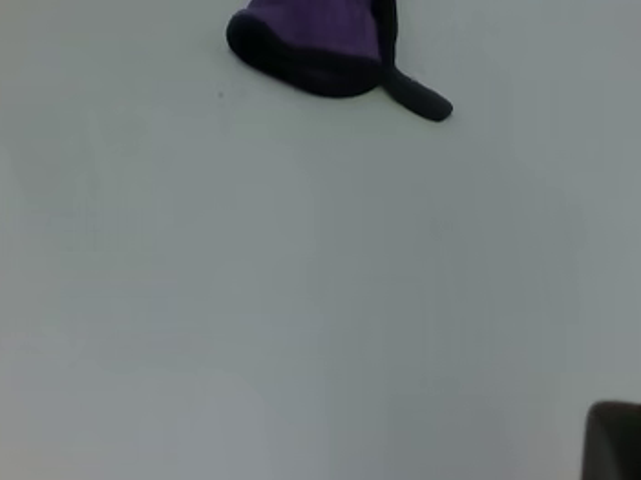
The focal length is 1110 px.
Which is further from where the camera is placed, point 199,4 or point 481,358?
point 199,4

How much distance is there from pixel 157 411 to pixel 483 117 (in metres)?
0.229

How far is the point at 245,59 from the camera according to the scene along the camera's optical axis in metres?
0.593

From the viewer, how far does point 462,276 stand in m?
0.534

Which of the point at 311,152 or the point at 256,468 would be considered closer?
the point at 256,468

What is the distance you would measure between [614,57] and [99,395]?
328 mm

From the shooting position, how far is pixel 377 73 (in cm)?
58.7

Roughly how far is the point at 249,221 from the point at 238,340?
6.4cm

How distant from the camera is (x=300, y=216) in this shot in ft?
1.801

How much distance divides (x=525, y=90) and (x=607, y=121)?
45mm

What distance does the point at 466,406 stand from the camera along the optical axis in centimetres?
50.0

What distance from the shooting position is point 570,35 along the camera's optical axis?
2.019 ft

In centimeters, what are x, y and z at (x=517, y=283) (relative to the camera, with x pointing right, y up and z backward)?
(9.3, -2.1, -53.3)

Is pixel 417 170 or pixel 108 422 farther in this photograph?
pixel 417 170

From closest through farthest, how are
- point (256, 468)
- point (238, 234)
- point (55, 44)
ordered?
point (256, 468), point (238, 234), point (55, 44)

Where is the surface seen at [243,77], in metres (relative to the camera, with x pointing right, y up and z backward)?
(-0.041, 0.088, -0.593)

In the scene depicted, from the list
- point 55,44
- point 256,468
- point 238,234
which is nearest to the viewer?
point 256,468

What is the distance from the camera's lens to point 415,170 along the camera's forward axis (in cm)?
56.5

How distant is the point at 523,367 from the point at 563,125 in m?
0.143

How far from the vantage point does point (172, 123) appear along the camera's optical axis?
1.890 feet

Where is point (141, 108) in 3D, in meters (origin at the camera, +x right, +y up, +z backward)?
(-0.094, 0.069, -0.581)

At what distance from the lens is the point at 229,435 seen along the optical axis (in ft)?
1.607

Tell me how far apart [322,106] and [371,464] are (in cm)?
19.5
